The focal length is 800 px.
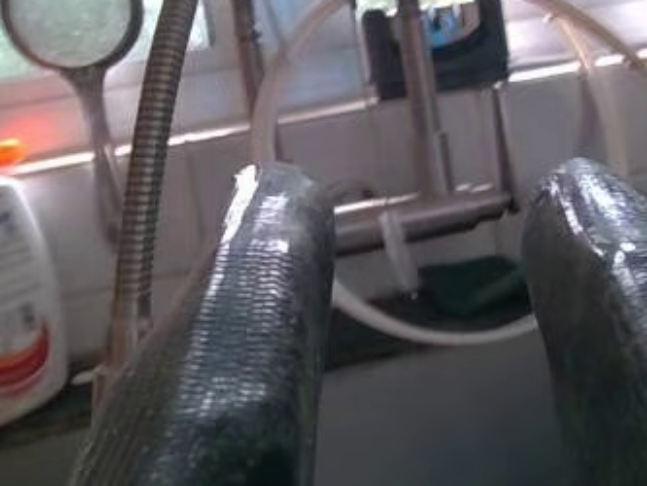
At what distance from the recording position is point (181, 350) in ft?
0.213

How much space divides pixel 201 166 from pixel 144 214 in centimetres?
16.2

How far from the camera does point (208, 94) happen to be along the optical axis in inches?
18.97

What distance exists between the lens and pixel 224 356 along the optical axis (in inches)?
2.53

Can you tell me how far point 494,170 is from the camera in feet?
1.521

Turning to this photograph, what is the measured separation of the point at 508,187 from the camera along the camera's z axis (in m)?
0.462

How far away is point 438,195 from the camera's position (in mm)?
449

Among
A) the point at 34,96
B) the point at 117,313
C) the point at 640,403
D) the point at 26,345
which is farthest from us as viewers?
the point at 34,96

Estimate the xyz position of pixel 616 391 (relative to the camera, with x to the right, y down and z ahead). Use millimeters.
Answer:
(26, 13, 68)

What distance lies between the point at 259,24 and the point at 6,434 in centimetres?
25.7

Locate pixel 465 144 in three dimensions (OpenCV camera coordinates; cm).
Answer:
(8.6, -6.1, 46.0)

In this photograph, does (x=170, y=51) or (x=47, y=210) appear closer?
(x=170, y=51)

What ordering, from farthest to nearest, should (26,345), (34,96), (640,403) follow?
(34,96)
(26,345)
(640,403)

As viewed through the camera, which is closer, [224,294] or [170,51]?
[224,294]

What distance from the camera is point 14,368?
1.410 ft

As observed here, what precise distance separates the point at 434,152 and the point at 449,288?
0.084 meters

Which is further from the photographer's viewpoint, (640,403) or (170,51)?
(170,51)

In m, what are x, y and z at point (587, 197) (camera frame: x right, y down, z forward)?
(0.030, -0.005, 0.086)

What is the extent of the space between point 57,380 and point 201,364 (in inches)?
16.20

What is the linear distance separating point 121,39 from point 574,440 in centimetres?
43.3

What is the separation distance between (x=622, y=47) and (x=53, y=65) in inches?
13.02

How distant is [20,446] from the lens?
424 millimetres

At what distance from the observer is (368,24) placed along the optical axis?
1.478ft
